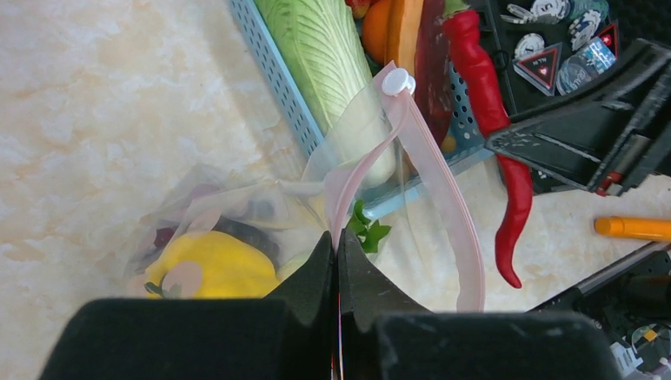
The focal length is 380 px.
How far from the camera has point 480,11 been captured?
1.552 feet

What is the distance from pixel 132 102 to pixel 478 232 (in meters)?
0.415

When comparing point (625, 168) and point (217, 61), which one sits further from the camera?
point (217, 61)

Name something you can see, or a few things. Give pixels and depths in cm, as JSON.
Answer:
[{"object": "pinkish zipper", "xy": [443, 176], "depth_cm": 19.5}]

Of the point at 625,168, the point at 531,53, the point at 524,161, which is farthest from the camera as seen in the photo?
the point at 531,53

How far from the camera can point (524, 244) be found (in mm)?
483

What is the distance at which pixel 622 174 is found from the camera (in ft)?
0.841

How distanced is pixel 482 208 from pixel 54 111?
476 mm

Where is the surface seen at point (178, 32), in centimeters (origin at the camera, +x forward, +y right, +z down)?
(39.8, -16.7, -16.7)

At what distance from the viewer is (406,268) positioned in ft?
1.400

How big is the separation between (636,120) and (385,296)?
25.4 cm

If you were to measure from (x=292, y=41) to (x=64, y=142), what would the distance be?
0.231 metres

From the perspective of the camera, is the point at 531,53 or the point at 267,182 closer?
the point at 267,182

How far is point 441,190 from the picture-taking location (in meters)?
0.197

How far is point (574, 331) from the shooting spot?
0.106 ft

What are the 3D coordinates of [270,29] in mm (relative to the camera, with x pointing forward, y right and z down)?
(334, -58, -143)

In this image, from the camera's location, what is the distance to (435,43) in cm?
39.5

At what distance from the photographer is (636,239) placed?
54.5cm
